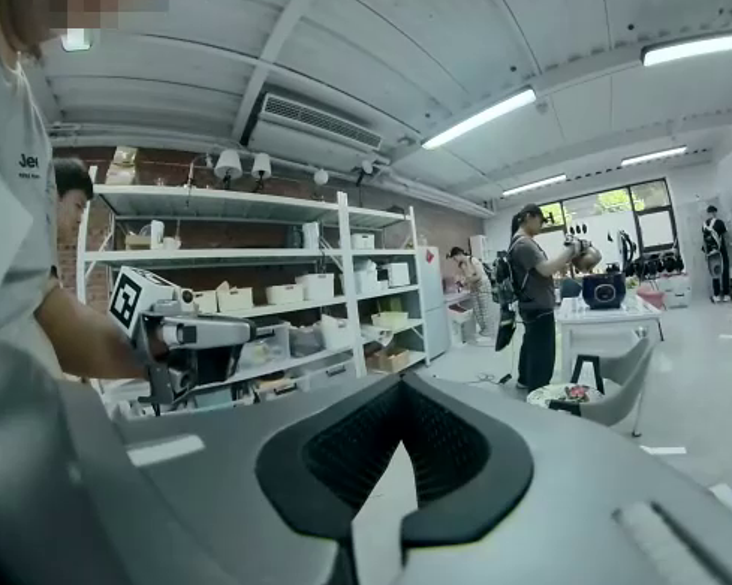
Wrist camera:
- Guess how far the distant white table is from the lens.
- 0.84 metres.
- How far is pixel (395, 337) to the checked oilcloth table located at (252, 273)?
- No checked oilcloth table in view.
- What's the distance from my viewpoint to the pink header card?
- Not found.
